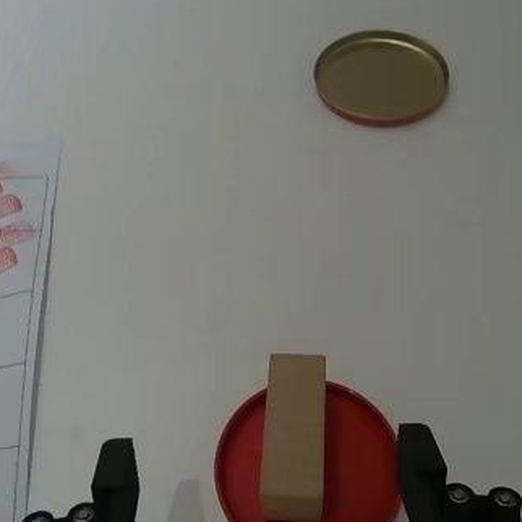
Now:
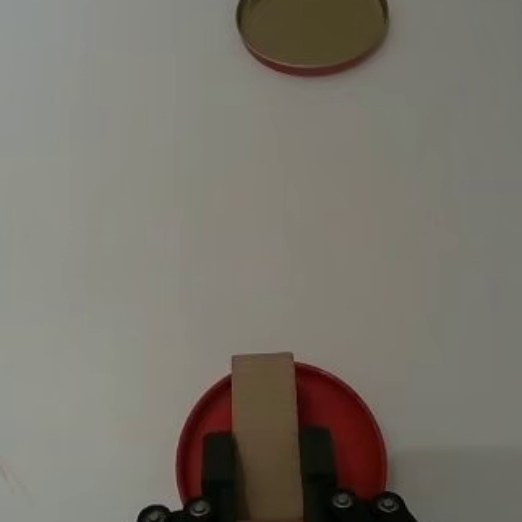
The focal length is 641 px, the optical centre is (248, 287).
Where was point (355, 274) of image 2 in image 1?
[403, 297]
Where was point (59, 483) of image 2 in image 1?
hidden
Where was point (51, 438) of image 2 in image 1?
[122, 410]
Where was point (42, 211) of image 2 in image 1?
[131, 219]
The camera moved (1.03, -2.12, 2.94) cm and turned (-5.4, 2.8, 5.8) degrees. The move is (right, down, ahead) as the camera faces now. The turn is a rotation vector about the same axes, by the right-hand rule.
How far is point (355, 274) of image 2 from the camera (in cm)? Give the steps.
Match in image 1: (403, 297)
Lens distortion: small
Corrected for the turn = (403, 297) rotated by (5.4, -2.8, -5.8) degrees = (368, 223)
Parallax in y = 223 - 274 = -51 px
Pixels from centre = 223 - 287 = -64 px
Depth = (focal length * move down - pixels from centre * move ahead) / parallax = (641 * (-2.12) - (-64) * 2.94) / (-51) = (-1358.92 - (-188.16)) / (-51) = -1170.76 / (-51) = 23.0 cm
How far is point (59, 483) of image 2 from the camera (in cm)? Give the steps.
Match in image 1: hidden, so can't triangulate
Estimated depth ~ 20.4 cm
